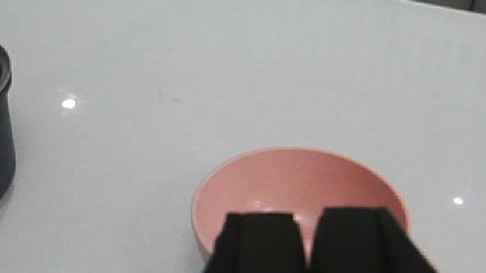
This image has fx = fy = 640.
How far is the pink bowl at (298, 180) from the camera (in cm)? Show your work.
Physical size ~ 13.4 cm
Opposite edges: (193, 202), (400, 199)
Apparent size = sqrt((400 - 193)**2 + (202 - 199)**2) = 207 px
Distance from the camera = focal length * physical size / apparent size = 640 * 13.4 / 207 = 41.4 cm
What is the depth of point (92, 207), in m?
0.47
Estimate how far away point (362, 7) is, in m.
0.86
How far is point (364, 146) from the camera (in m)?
0.56
